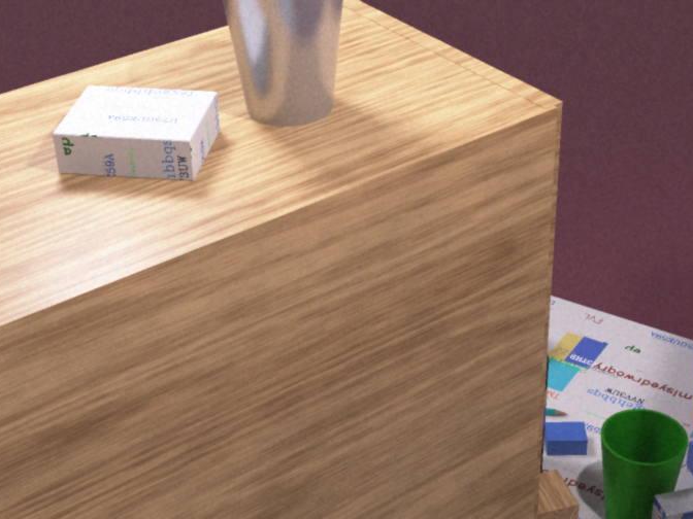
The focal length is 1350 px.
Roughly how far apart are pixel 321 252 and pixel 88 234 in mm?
146

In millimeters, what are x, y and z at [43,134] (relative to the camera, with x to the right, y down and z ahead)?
(-205, -85, 920)

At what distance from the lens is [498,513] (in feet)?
3.629

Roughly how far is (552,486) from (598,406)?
19.5 cm

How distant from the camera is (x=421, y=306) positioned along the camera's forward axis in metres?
0.935

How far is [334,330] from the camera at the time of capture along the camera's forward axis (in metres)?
0.893

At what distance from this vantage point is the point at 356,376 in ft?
3.038

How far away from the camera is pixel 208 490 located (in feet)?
2.912

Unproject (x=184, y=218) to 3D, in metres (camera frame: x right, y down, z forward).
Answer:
(-0.099, -0.025, 0.821)

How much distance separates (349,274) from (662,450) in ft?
1.616

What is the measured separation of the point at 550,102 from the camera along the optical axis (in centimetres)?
93.6

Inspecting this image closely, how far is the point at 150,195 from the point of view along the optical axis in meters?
0.847

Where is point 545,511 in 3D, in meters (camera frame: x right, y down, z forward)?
(0.177, 0.225, 1.199)

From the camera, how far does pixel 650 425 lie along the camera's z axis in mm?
1238

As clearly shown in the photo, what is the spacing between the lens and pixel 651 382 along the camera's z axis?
1426mm

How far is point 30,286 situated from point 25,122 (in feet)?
0.687
